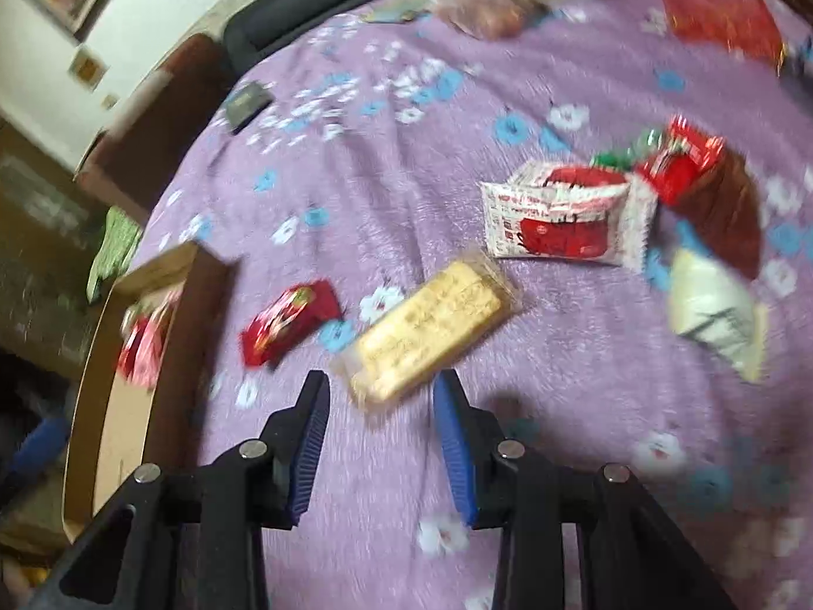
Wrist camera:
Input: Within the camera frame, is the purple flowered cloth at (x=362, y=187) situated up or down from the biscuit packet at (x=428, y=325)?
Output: up
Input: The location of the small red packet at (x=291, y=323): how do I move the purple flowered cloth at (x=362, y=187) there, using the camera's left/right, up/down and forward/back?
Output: left: 1.4 in / down: 3.3 in / back: 1.6 in
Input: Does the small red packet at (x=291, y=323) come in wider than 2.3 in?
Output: no
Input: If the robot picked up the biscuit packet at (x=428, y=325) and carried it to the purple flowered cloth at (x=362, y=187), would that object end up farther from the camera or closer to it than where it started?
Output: farther
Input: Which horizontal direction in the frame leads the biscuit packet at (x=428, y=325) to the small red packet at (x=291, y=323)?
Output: left
